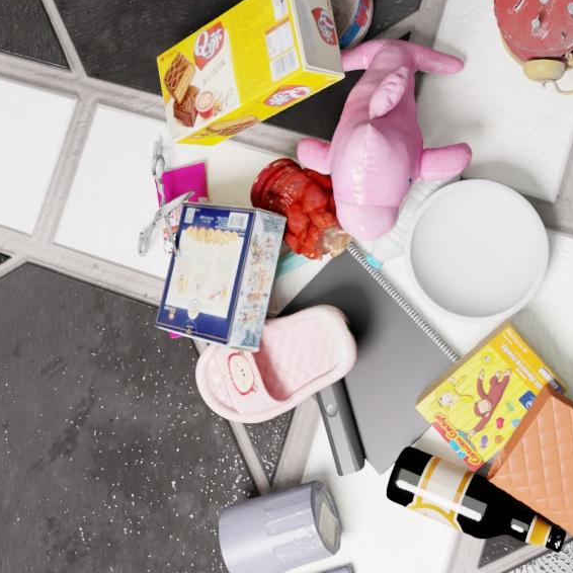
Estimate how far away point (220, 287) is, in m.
0.976
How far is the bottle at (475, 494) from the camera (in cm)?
93.9
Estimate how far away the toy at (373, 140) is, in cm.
95.1
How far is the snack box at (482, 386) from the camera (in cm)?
94.9
